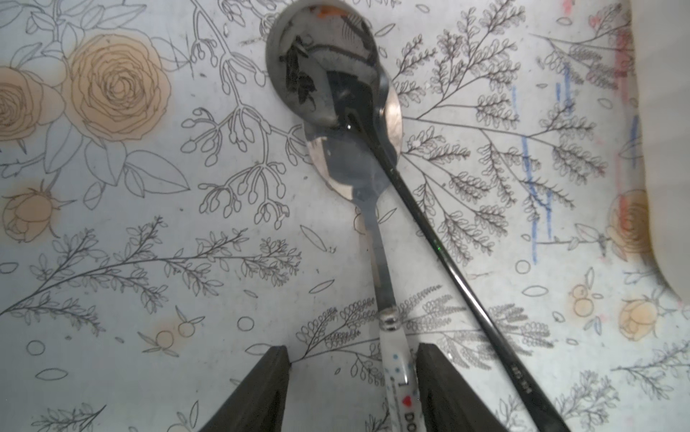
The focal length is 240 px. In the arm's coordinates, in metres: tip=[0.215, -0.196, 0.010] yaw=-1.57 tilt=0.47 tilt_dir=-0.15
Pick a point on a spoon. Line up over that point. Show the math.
Spoon: pixel (303, 54)
Where the gripper would land: (348, 349)
Error right in the image ≈ -0.017 m
Error up in the image ≈ 0.105 m
Image right, in the arm's axes = (cos(yaw), sin(yaw)) = (cos(-1.57), sin(-1.57)) = (0.001, -1.000)
Image up, in the arm's axes = (-sin(yaw), cos(yaw)) = (1.000, 0.001)
Move = error right · image right + error up · image up = -0.017 · (0.001, -1.000) + 0.105 · (1.000, 0.001) = (0.105, 0.017) m
Goal = tip + move = (0.215, -0.196) + (0.105, 0.017) = (0.320, -0.179) m
Length of the move = √(0.105² + 0.017²) = 0.106 m
Lined up before the move (within 0.02 m)? 0.106 ≥ 0.02, so no
